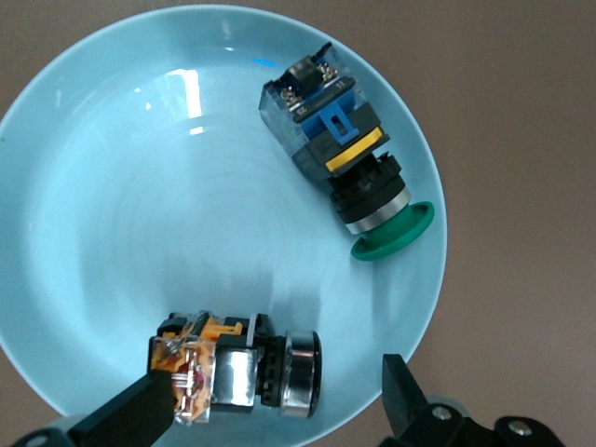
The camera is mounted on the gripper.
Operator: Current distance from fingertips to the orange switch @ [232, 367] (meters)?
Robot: I estimate 0.041m.
